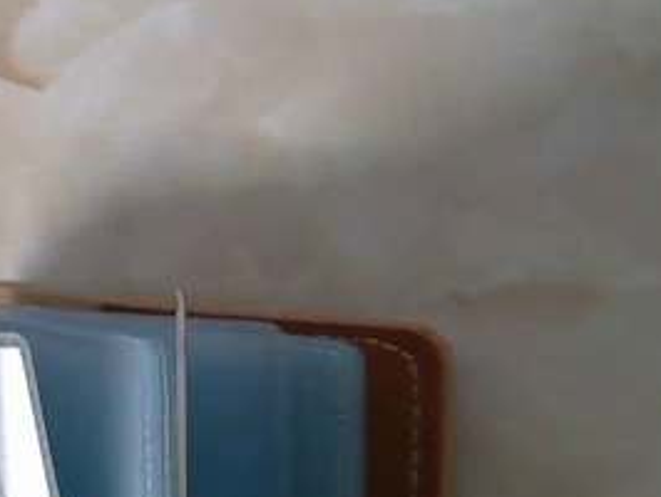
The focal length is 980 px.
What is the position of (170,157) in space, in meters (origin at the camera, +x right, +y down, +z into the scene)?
(-0.026, -0.015, 0.159)

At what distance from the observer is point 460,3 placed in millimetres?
141

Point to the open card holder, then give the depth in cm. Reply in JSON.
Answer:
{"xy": [408, 470], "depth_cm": 14.0}

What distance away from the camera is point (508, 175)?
0.14 m

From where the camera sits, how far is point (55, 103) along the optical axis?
0.552ft

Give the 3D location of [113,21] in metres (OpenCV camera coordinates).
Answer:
(-0.037, -0.038, 0.163)

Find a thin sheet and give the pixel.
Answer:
[180,446]

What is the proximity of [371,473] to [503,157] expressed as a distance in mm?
47

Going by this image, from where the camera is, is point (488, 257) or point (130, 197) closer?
point (488, 257)

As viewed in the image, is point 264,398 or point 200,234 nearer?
point 264,398

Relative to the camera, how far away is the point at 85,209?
6.53 inches

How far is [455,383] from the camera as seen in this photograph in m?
0.14

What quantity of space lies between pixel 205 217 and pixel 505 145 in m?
0.05

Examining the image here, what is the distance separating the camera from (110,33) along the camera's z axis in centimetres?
16.4

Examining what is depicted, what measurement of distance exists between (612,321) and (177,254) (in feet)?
0.22

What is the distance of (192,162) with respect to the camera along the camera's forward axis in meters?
0.16

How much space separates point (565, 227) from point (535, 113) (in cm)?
1.6

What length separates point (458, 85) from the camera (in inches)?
5.54

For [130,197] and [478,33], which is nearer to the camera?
[478,33]
